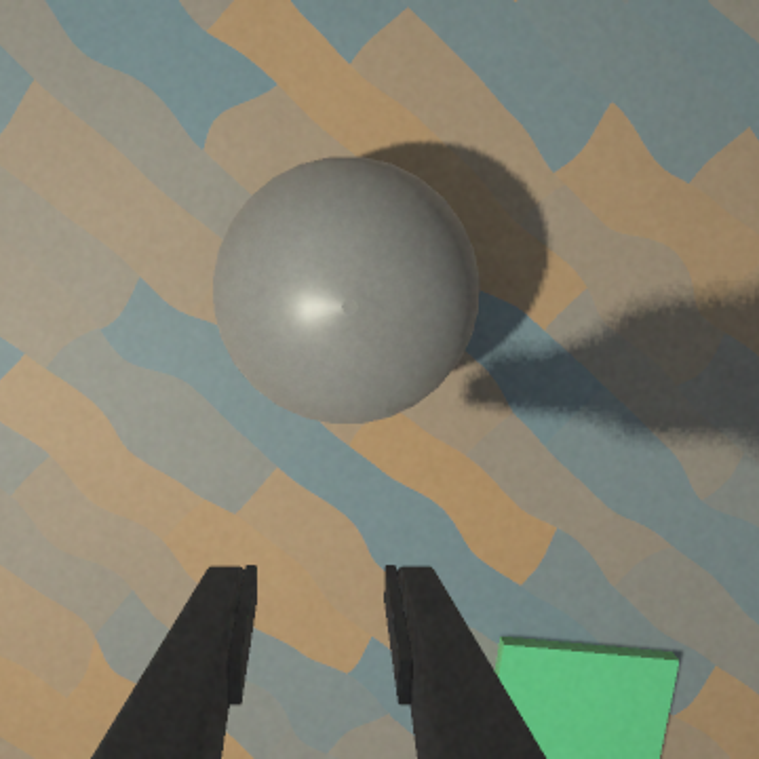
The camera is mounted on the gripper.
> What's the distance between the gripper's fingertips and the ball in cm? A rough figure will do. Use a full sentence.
Right now, the ball is 6 cm from the gripper tips.
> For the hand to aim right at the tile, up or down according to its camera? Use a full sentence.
To point right at the tile, the image-frame shift for the gripper is down.
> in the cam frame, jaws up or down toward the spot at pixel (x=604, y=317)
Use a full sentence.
In this camera frame, the fingers aim at the spot at pixel (x=604, y=317) once they move up.
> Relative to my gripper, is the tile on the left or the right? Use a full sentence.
In this image, the tile sits on the gripper's right.
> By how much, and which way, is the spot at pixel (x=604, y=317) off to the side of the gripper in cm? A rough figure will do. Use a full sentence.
In the left-right direction, the spot at pixel (x=604, y=317) is displaced from the claw by 8 cm right.
